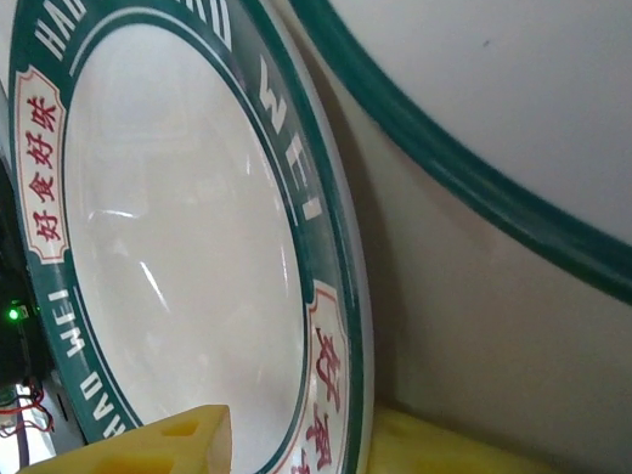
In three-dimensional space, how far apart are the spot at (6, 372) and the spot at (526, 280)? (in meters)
~0.266 m
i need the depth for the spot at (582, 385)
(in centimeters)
Around 6.5 cm.
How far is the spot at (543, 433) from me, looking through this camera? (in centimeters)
Approximately 7.0 cm.
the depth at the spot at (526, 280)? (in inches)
The depth is 2.7 in.
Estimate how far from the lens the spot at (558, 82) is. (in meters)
Roughly 0.051 m from the viewpoint.
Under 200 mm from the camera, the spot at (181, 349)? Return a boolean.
True
